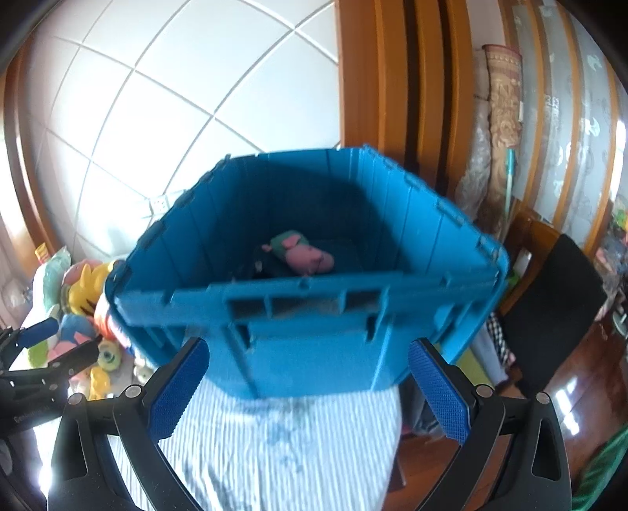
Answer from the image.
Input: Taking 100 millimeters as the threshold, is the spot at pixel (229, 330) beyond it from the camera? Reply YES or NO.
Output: YES.
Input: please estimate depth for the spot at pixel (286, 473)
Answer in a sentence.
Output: I'd estimate 273 millimeters.
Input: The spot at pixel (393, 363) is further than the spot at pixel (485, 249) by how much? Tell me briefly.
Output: 102 millimeters behind.
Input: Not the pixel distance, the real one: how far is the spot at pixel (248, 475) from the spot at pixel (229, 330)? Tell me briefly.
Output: roughly 261 millimeters
